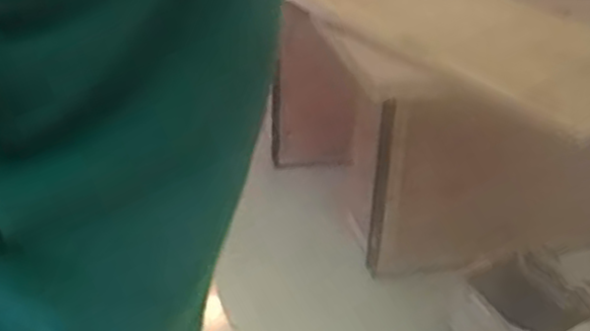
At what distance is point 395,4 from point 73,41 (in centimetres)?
63.7

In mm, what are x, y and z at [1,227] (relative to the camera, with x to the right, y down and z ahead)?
(-92, 20, 249)

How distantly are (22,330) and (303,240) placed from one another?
2.454ft

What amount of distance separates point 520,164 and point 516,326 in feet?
0.548

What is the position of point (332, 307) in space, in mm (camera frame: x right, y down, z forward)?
(49, 181, 960)

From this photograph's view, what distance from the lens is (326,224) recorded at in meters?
0.986

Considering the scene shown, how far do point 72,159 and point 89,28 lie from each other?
42mm

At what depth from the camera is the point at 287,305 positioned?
0.987m

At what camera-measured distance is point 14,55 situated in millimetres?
231

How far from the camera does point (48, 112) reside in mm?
235

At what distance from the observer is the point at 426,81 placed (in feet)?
2.385

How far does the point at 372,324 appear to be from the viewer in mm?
922

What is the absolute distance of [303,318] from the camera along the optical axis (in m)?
0.978

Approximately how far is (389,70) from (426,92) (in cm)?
5.0

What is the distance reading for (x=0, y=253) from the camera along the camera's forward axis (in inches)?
9.81

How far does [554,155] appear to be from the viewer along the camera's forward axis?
2.409 feet

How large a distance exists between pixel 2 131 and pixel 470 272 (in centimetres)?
60.7

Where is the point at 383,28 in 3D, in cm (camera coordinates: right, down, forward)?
(9.3, -14.3, 78.1)
